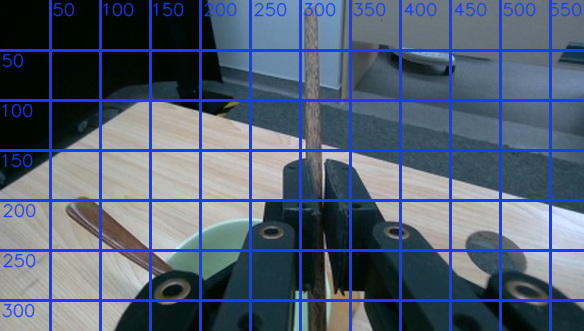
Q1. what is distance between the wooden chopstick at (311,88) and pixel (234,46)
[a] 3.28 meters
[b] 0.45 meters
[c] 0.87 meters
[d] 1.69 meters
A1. [d]

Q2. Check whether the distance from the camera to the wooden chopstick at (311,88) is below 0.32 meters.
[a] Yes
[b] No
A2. [a]

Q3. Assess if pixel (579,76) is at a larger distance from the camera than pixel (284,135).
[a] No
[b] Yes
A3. [b]

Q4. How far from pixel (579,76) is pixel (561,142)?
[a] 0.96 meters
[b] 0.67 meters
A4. [b]

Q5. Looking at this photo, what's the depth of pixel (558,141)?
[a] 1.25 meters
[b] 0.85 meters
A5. [a]

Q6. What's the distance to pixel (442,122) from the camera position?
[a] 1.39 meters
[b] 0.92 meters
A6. [a]

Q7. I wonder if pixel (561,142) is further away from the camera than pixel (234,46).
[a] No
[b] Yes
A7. [a]

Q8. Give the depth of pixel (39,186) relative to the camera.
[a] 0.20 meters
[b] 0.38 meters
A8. [b]

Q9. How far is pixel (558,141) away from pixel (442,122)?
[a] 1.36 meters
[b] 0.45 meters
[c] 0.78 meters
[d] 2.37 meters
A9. [b]

